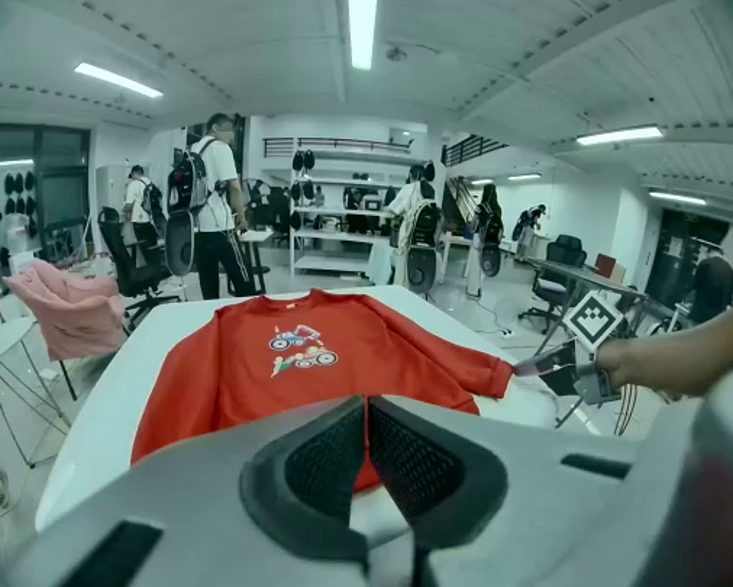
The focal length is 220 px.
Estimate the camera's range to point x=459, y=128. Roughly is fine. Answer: 305cm.
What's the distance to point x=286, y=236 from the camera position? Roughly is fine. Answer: 403cm.
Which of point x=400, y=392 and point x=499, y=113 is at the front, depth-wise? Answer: Point x=400, y=392.
